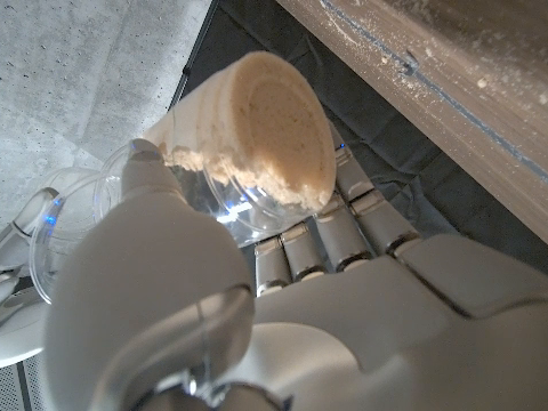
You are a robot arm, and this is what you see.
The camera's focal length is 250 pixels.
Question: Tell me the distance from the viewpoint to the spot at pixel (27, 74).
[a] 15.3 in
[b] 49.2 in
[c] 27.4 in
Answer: [c] 27.4 in

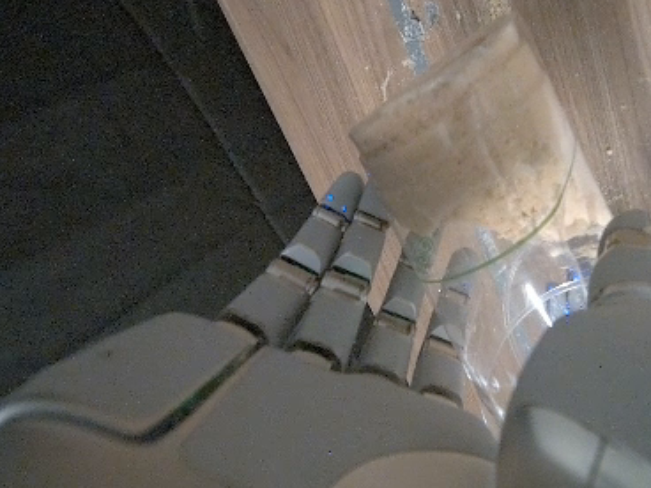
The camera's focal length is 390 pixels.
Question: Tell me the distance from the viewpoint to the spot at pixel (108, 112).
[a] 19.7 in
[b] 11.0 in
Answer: [a] 19.7 in

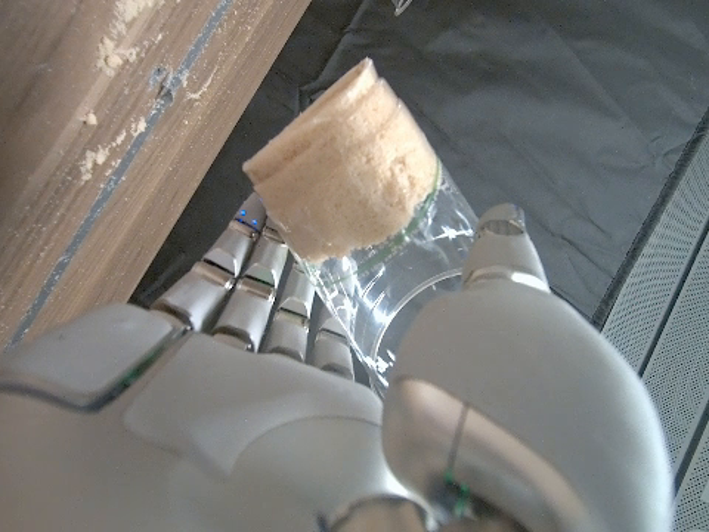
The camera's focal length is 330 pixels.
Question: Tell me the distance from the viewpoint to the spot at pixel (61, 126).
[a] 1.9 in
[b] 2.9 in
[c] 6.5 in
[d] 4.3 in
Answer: [c] 6.5 in

